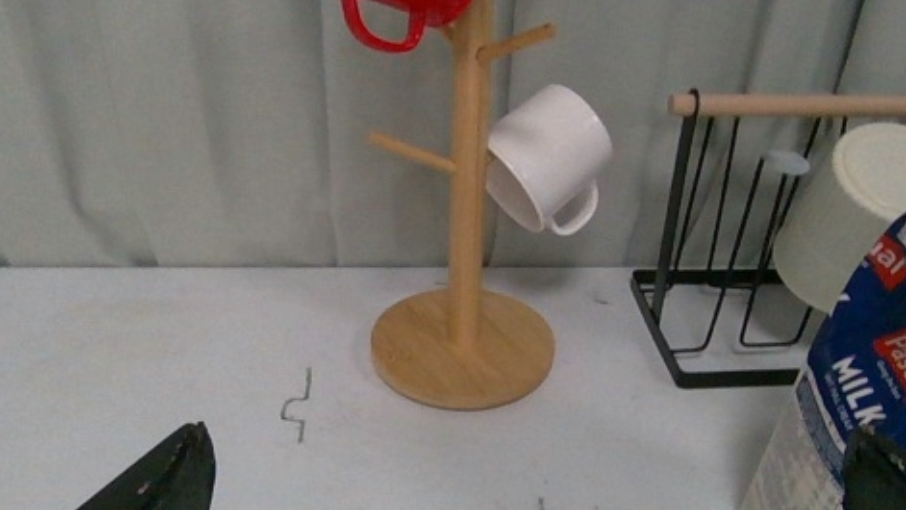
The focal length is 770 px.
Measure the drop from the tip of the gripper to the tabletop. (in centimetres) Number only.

25.3

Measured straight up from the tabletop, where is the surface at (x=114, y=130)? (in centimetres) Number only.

12.7

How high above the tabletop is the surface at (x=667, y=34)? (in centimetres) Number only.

19.8

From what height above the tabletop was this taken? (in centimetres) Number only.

32.4

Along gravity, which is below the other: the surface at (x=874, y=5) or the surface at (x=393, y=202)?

surface at (x=393, y=202)

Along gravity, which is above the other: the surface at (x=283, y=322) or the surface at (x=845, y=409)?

surface at (x=845, y=409)

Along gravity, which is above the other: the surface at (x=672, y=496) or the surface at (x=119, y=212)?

surface at (x=119, y=212)

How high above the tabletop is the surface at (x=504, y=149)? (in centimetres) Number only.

15.2

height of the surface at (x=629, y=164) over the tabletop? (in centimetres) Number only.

10.2

